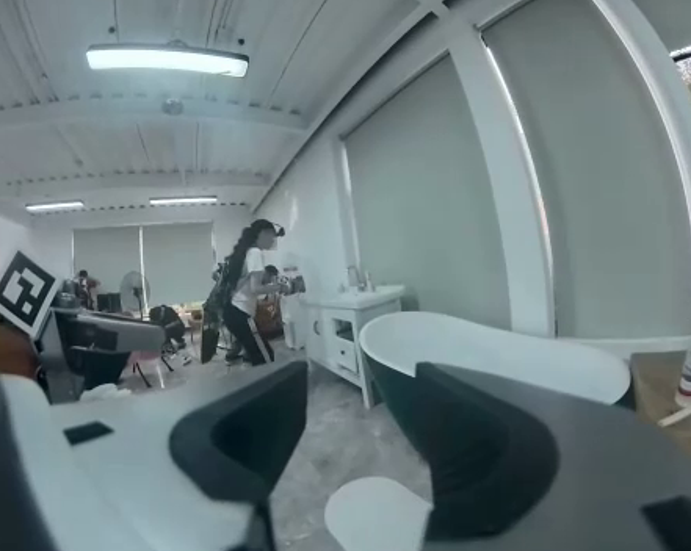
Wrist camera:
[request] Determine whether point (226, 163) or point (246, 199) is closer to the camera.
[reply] point (226, 163)
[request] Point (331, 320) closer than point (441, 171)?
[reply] no
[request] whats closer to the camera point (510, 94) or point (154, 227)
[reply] point (510, 94)
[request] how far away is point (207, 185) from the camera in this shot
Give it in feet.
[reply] approximately 11.8 feet
